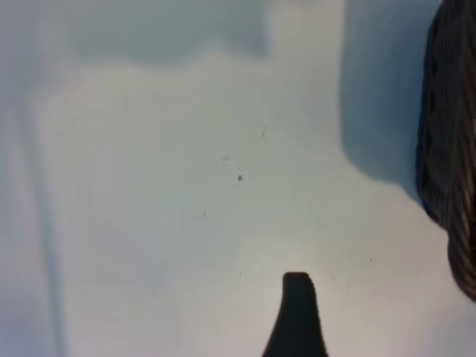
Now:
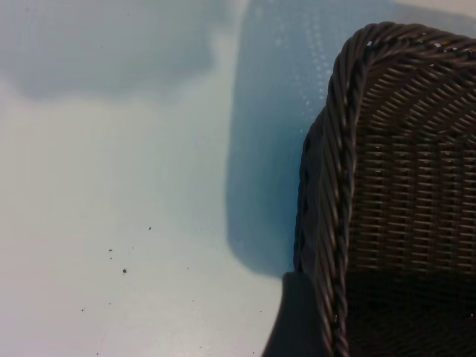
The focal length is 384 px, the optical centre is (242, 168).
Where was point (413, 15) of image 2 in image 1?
out of view
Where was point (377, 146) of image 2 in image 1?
out of view
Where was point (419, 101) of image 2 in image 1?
out of view
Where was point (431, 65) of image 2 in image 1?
out of view
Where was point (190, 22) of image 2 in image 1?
out of view
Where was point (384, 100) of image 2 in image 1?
out of view
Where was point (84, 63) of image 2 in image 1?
out of view
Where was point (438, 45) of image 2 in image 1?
out of view
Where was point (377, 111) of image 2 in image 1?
out of view
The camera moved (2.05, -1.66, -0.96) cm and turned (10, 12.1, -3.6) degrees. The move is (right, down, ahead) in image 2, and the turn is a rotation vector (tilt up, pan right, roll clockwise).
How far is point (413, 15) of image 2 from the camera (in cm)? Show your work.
Match in image 1: out of view, so can't triangulate
Depth ≈ 30.8 cm
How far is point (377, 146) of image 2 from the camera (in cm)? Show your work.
Match in image 1: out of view, so can't triangulate
Depth ≈ 27.4 cm
